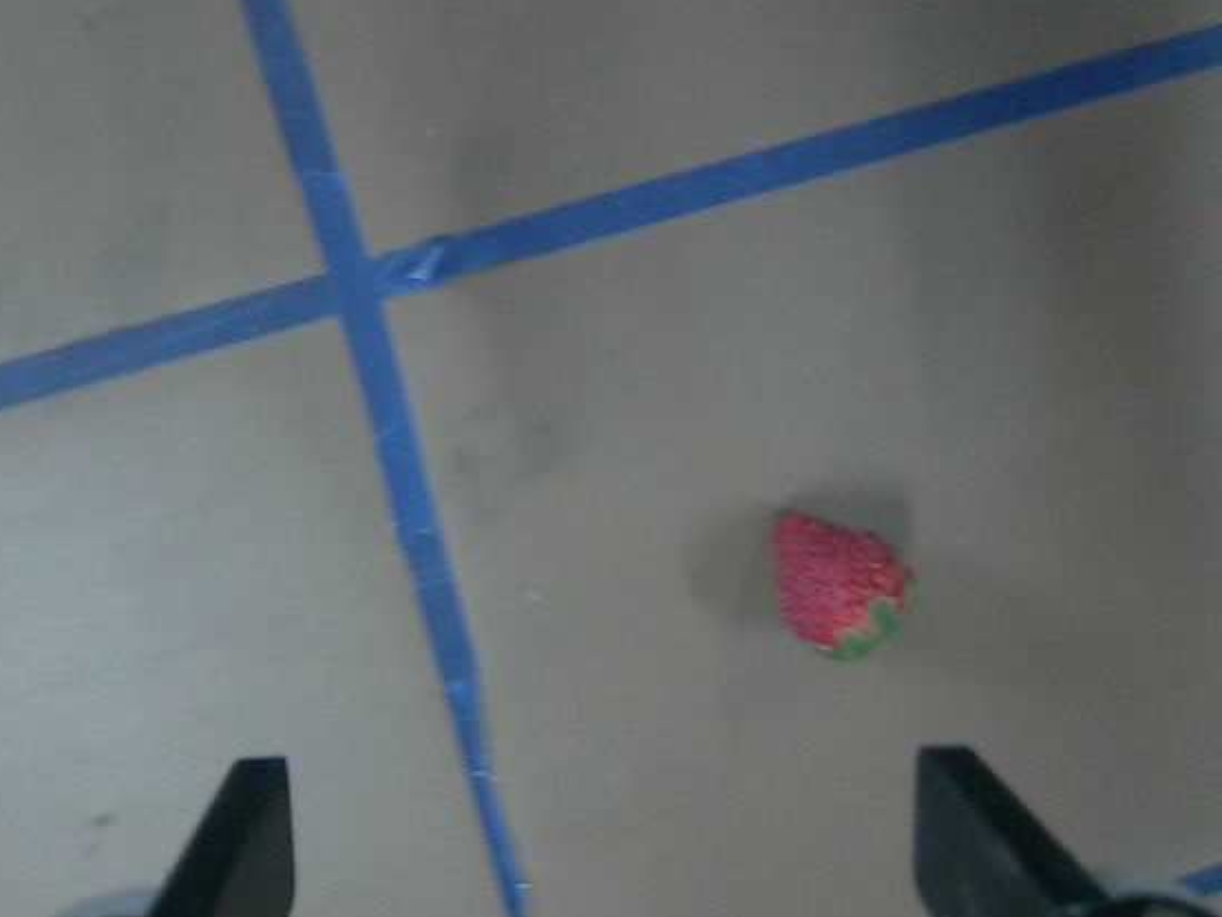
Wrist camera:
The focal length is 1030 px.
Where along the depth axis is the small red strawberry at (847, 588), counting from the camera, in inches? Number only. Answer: 9.2
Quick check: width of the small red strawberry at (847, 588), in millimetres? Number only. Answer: 30
